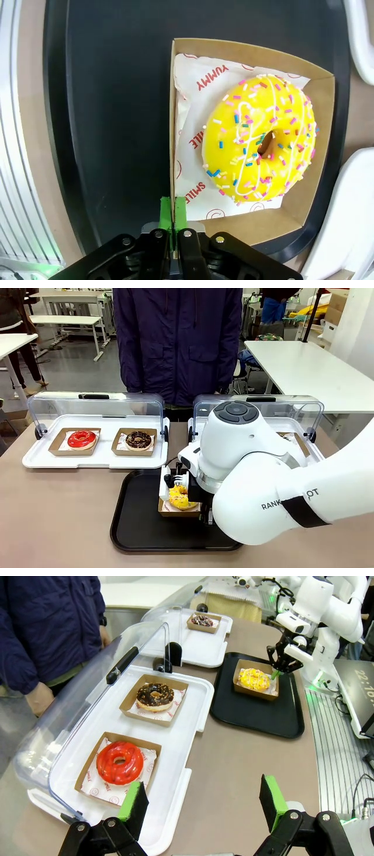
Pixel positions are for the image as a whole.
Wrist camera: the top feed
**Question:** Which is the more distant of point (274, 88) and point (190, 165)? Reply in plain English.
**Answer:** It would be point (190, 165).

**Question:** Please give distance of point (247, 31) from point (199, 180). Reply in plain English.
**Answer:** Around 115 millimeters, point to point.

**Question:** How far into the scene is point (247, 31), counting from the camera? Reply in plain English.
**Answer:** That's 130 millimeters.

**Question:** How far away from the viewer does point (194, 69) sit? Reply in plain English.
**Answer:** Roughly 130 millimeters from the viewpoint.

**Question:** Based on this photo, what's the distance between point (190, 165) and point (105, 17)? Reply in plain English.
**Answer:** My estimate is 128 millimeters.

**Question:** From the camera, how far is point (105, 17)? Reply in plain English.
**Answer:** Estimated at 128 millimeters.

